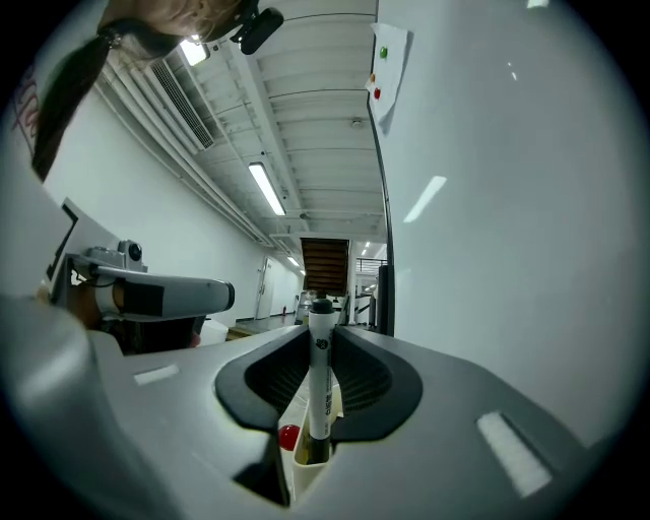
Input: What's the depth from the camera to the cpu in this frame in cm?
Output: The camera can't see the cpu from here.
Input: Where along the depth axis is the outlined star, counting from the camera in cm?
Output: I don't see any outlined star in this image.
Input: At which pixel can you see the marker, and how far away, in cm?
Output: (322, 381), 9.9cm
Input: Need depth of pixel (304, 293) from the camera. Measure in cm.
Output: From the viewpoint of this photo, pixel (304, 293) is 407.4cm away.
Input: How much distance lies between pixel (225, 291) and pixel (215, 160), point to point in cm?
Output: Pixel (225, 291) and pixel (215, 160) sit about 263.7cm from each other.
